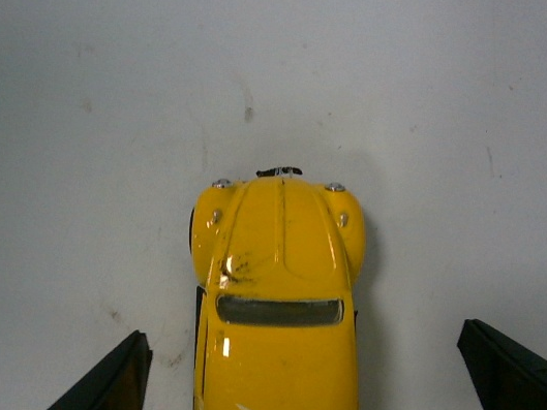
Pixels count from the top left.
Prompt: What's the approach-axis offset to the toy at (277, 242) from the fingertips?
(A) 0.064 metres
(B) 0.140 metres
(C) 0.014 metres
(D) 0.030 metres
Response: C

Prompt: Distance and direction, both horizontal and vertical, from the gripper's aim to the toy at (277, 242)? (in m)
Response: Left: 0.002 metres and up: 0.018 metres

